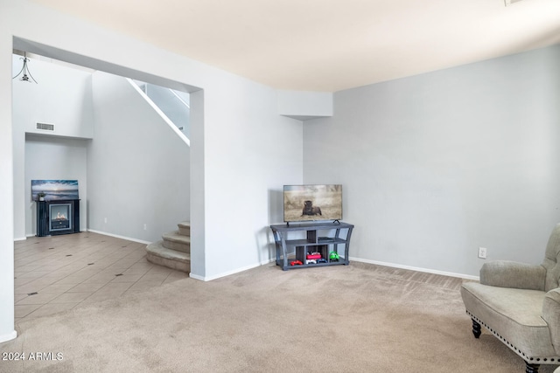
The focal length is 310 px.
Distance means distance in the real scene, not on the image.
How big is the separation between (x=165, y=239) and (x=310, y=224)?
2321 mm

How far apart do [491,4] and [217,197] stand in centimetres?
336

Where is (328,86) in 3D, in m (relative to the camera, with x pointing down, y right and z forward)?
(-1.55, 0.75, 4.76)

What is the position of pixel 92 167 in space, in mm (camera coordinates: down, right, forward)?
(-481, -4692, 7723)

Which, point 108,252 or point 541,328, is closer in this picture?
point 541,328

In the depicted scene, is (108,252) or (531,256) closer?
(531,256)

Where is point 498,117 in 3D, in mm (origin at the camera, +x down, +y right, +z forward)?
(-829, 2617, 3703)

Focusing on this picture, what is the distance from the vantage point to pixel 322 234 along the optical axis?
5258 mm

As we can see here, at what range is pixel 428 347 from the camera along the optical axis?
2.29 m

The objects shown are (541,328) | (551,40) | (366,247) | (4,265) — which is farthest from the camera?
(366,247)

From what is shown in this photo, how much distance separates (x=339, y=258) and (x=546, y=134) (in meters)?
2.96

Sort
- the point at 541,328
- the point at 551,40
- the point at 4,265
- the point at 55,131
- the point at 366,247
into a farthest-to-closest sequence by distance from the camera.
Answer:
the point at 55,131
the point at 366,247
the point at 551,40
the point at 4,265
the point at 541,328

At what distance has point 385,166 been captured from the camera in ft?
15.0

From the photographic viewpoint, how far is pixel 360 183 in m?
4.82

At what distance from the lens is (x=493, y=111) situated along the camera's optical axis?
3.73 m

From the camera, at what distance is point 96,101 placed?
757cm

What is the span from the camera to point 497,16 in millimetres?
2717

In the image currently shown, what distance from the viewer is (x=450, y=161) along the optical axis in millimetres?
4023

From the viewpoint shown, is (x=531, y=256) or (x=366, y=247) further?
(x=366, y=247)

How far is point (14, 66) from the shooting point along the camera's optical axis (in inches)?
257

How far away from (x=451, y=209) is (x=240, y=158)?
2.88m

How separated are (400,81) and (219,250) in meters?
3.45

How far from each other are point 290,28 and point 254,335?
2.75 m
